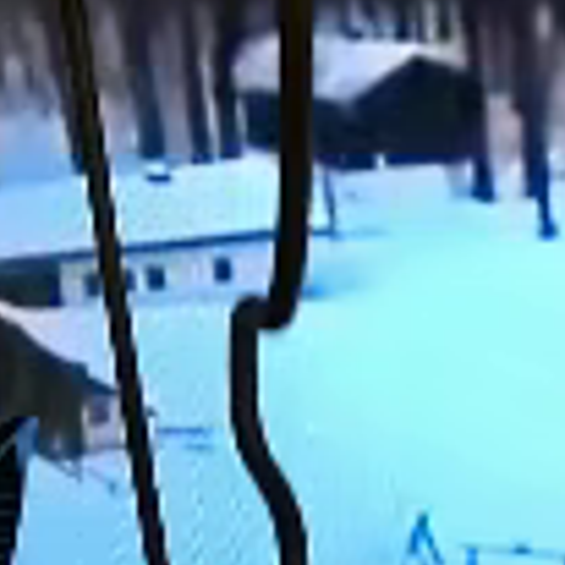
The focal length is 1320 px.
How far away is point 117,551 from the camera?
0.262 meters

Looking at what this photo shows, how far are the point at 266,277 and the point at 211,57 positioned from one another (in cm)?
4.1

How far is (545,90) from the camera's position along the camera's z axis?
22.0 cm

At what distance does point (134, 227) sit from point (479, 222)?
6.5cm

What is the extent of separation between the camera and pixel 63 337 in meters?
0.256

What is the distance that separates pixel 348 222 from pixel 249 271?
21 millimetres

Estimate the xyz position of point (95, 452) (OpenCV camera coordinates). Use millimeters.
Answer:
(-37, 33, 259)

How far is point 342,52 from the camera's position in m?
0.229

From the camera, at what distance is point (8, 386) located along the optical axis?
262mm

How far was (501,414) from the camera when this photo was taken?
23.3 centimetres

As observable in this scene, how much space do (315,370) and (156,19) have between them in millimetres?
70

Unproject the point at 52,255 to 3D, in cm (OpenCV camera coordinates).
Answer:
(-4.4, -0.5, 25.3)

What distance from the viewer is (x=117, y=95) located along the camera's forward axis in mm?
243

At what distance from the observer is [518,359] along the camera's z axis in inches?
9.08

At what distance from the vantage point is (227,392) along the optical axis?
24.8 cm

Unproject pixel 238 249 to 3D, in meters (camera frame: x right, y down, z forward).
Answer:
(-0.008, -0.006, 0.242)

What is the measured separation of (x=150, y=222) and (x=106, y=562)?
0.070 meters

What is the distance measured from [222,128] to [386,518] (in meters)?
0.078
